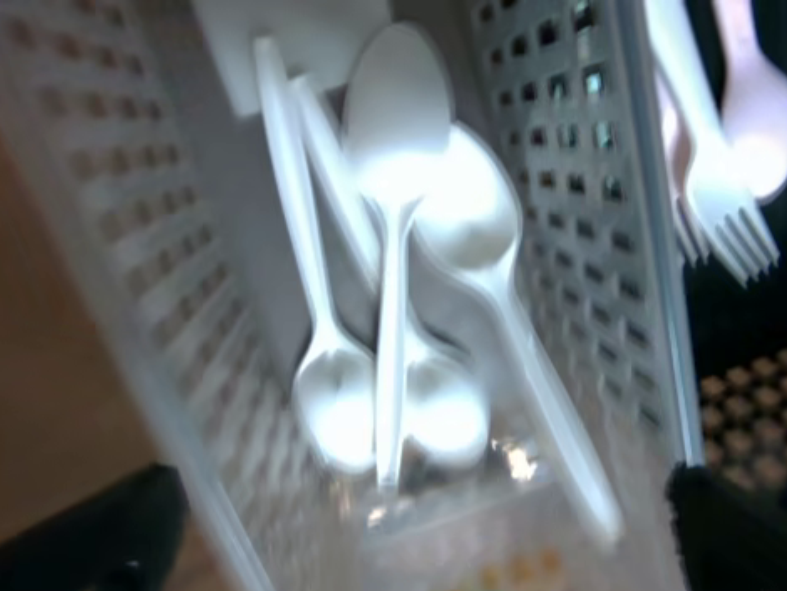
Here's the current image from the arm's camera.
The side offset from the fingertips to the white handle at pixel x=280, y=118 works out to 4.7 cm left.
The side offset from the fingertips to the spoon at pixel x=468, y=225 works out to 1.7 cm right.
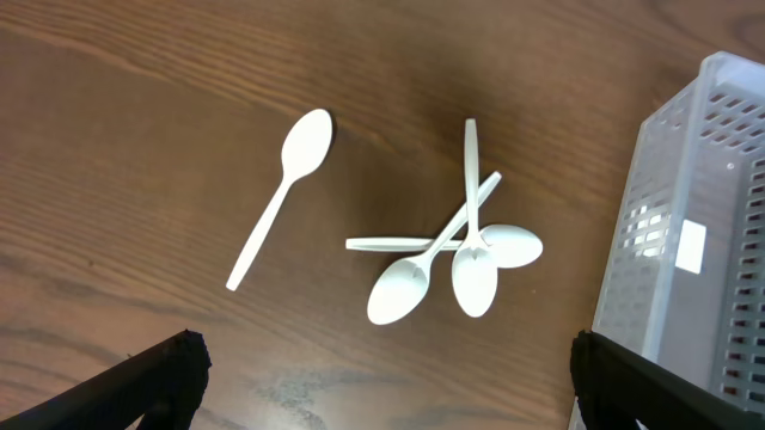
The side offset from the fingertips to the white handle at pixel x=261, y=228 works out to 10.5 cm left.
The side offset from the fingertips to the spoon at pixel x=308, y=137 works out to 6.6 cm left.
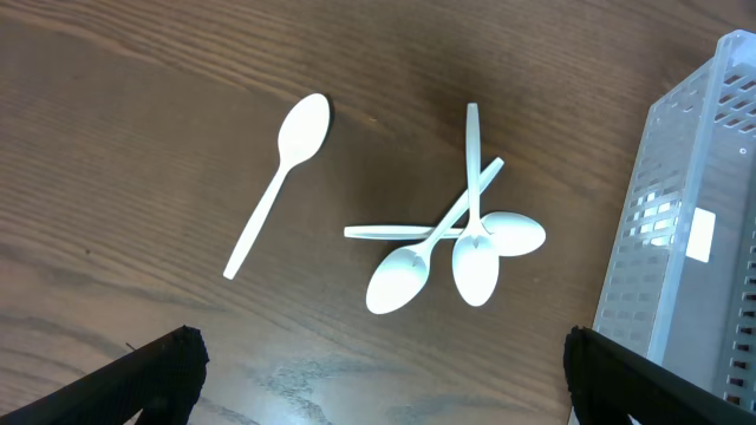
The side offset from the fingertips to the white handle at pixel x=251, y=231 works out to 10.7 cm left.
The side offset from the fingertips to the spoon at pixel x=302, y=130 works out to 6.5 cm left.
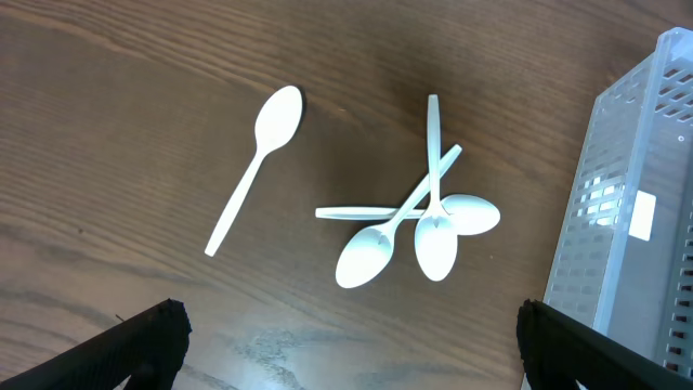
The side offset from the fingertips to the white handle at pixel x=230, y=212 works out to 10.7 cm left.
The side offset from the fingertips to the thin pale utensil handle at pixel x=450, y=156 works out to 9.6 cm right.
